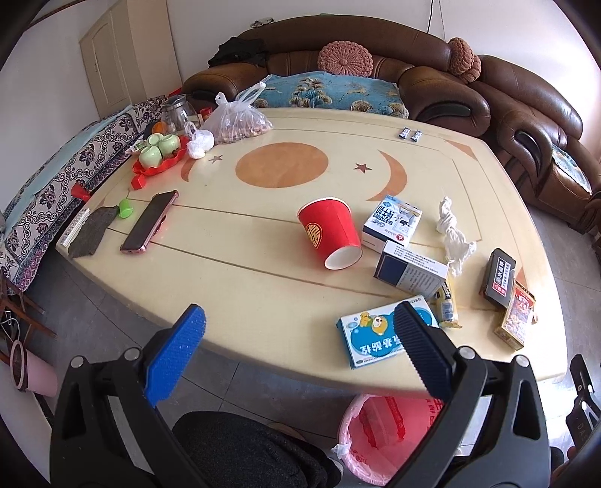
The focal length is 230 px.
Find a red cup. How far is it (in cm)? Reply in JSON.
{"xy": [326, 219], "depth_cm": 29.8}
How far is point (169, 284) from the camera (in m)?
0.314
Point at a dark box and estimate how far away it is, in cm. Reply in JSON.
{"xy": [495, 280], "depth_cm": 24.5}
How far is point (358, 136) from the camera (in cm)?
57.0
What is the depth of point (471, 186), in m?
0.420
